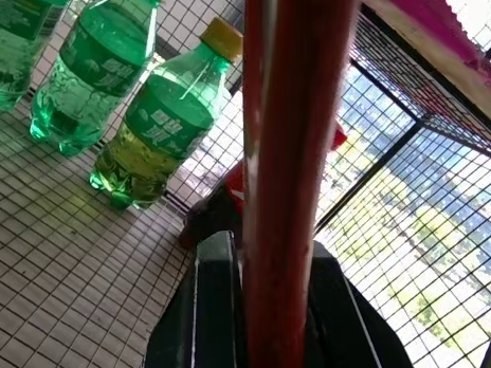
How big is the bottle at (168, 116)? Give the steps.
Actual span ≈ 16.0 cm
Opposite edges: (112, 199), (231, 27)
Apparent span = √((231 - 112)² + (199 - 27)²) = 209 px
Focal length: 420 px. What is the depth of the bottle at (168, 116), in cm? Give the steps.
Distance = focal length · actual span / apparent span = 420 · 16.0 / 209 = 32.2 cm
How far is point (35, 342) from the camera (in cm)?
19.6
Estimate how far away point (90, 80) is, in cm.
30.9
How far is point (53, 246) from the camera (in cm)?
25.5
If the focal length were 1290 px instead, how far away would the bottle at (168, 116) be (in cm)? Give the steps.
Distance = focal length · actual span / apparent span = 1290 · 16.0 / 209 = 98.8 cm
